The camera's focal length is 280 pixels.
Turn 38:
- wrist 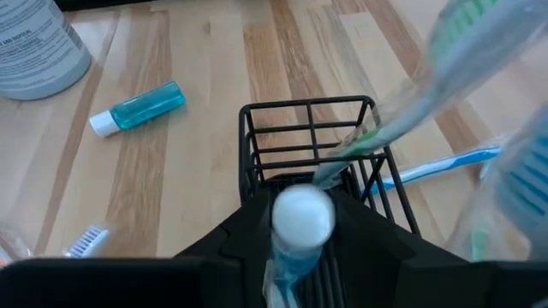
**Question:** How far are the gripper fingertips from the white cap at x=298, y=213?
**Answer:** 1.6 cm

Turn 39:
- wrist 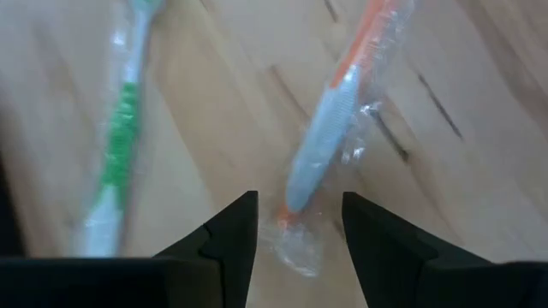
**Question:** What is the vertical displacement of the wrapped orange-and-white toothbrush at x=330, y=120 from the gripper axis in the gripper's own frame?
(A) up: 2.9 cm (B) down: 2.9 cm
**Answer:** A

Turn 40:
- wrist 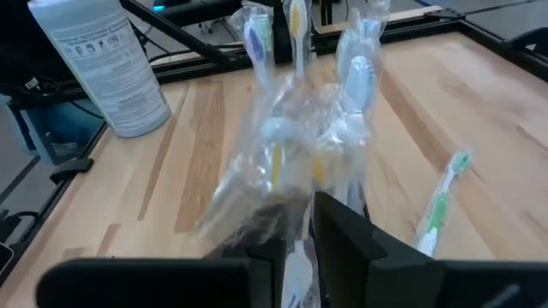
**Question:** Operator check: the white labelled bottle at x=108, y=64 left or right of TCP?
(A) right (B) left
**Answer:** B

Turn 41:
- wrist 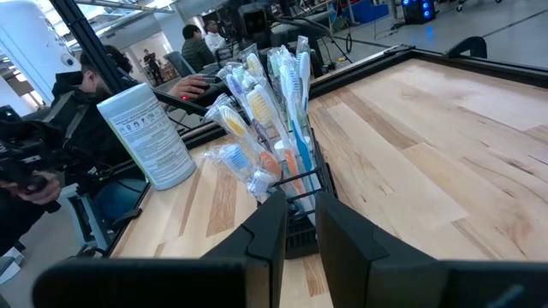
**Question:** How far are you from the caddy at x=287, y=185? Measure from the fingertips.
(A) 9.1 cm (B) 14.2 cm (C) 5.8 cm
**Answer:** B

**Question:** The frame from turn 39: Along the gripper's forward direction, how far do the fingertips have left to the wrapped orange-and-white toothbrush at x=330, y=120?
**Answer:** 1.5 cm

